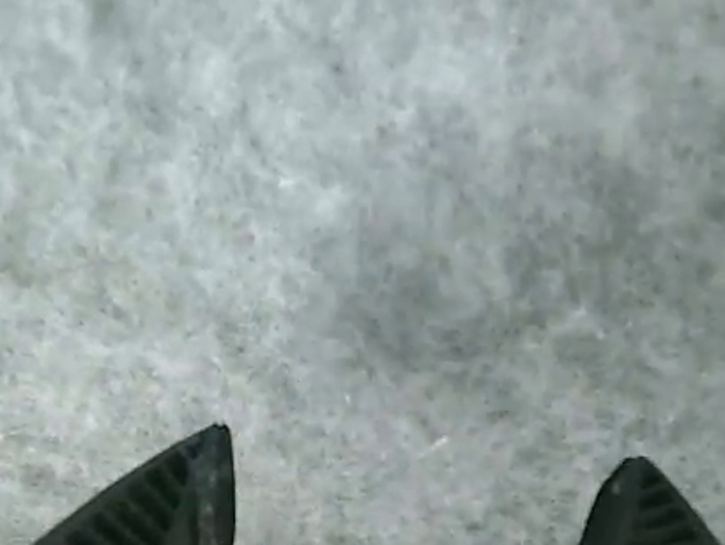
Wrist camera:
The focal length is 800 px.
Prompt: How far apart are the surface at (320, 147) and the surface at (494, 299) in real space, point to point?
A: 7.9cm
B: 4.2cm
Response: B: 4.2cm

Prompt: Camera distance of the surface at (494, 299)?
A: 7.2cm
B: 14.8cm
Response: B: 14.8cm

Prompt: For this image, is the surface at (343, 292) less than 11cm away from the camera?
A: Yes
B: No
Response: B: No

